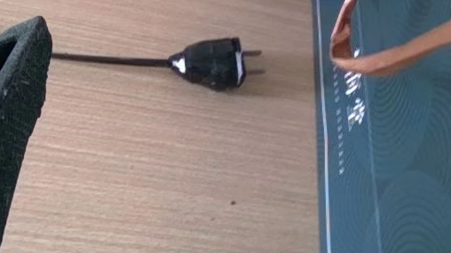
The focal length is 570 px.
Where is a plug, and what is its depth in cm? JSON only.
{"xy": [209, 63], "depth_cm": 34.3}
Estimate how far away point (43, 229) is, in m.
0.29
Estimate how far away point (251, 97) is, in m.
0.36
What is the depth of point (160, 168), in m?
0.32
